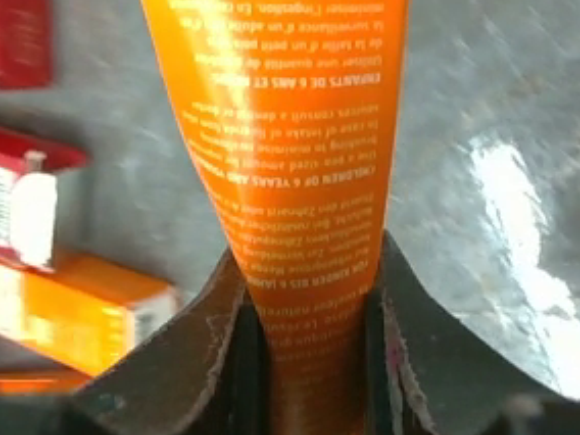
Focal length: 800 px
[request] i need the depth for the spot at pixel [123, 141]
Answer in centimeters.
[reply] Estimated at 37.5cm.
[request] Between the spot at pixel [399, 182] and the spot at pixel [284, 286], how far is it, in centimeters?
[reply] ~19.8cm
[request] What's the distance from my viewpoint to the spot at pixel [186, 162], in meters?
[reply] Roughly 0.356m from the viewpoint.
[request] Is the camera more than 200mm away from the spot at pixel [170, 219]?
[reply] Yes.
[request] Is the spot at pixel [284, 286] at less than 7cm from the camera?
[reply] No.
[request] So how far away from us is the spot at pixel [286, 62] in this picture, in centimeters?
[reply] About 8.7cm from the camera.
